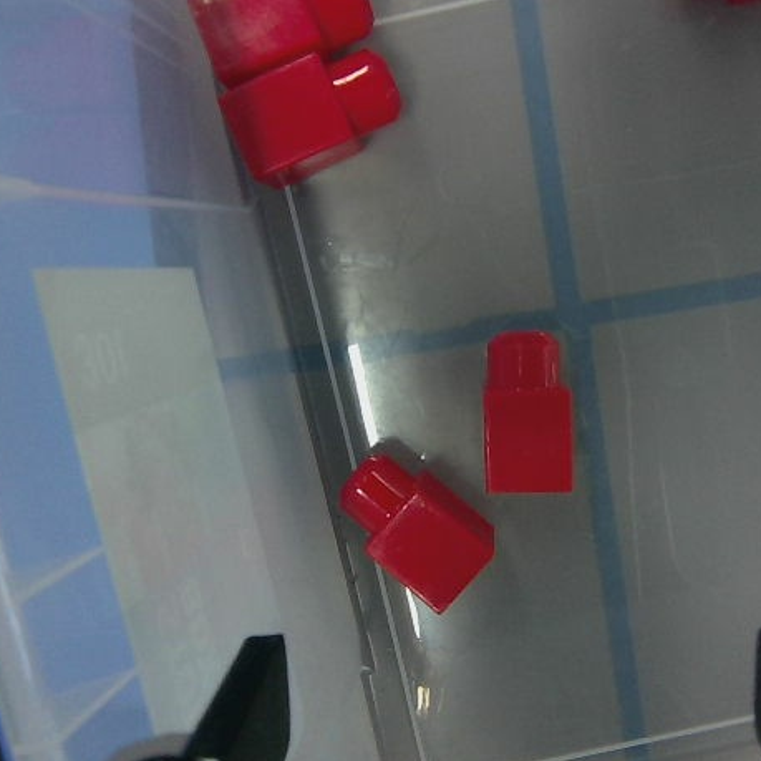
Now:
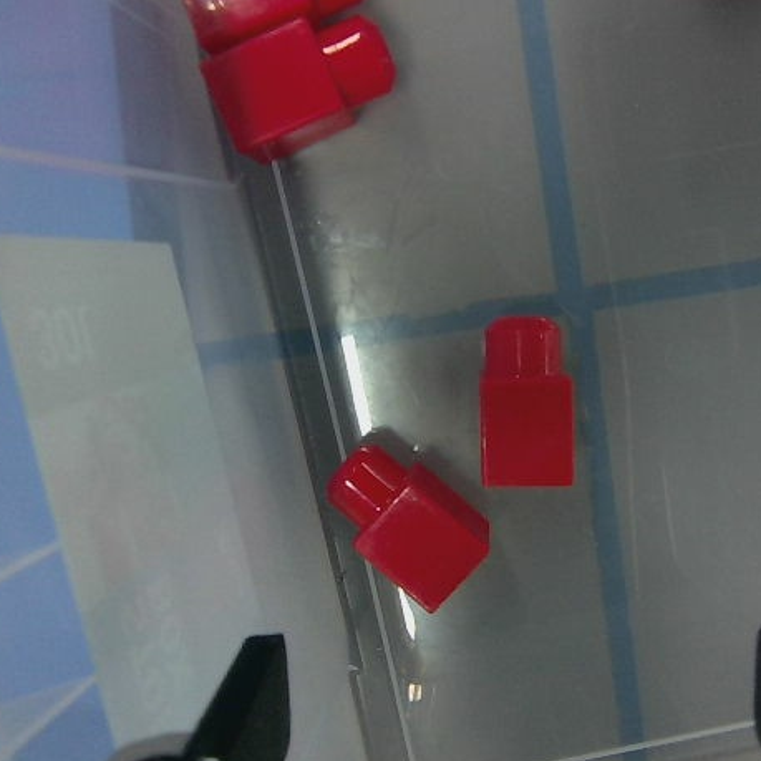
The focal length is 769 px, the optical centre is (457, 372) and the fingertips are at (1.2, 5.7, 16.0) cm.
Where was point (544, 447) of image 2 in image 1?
[544, 456]
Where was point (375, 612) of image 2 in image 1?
[385, 614]
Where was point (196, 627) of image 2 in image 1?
[222, 627]
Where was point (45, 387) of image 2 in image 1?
[88, 405]
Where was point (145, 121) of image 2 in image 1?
[167, 153]
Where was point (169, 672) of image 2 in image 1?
[200, 668]
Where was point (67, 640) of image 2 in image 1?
[114, 636]
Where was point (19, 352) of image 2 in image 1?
[65, 374]
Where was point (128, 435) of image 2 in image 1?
[160, 448]
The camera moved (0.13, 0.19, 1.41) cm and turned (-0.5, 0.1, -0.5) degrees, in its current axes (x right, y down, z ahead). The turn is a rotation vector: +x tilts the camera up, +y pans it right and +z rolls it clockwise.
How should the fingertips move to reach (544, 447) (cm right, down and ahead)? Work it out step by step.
Same point in image 1: (544, 456)
Lens distortion: small
With the camera's turn undone = (544, 456) rotated by (0.5, -0.1, 0.5) degrees = (542, 450)
Parallax in y = 450 - 447 = 3 px, too small to triangulate
Depth: about 25.6 cm
Right of the camera = (x - centre x) * depth / focal length = (544 - 457) * 25.6 / 769 = 2.9 cm
Down from the camera = (y - centre y) * depth / focal length = (447 - 372) * 25.6 / 769 = 2.5 cm
Offset = (right, down, depth) - fingertips = (2.9, 2.5, 25.6) - (1.2, 5.7, 16.0) = (1.7, -3.2, 9.6) cm
Between the fingers? no
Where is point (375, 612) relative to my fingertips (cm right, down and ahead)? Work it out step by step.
Same point in image 1: (385, 614)
Lens distortion: small
With the camera's turn undone = (385, 614) rotated by (0.5, -0.1, 0.5) degrees = (382, 606)
Parallax in x = 382 - 375 = 7 px, too small to triangulate
Depth: about 30.0 cm
Right of the camera = (x - centre x) * depth / focal length = (375 - 457) * 30.0 / 769 = -3.2 cm
Down from the camera = (y - centre y) * depth / focal length = (612 - 372) * 30.0 / 769 = 9.4 cm
Offset = (right, down, depth) - fingertips = (-3.2, 9.4, 30.0) - (1.2, 5.7, 16.0) = (-4.4, 3.7, 14.0) cm
Between the fingers? no
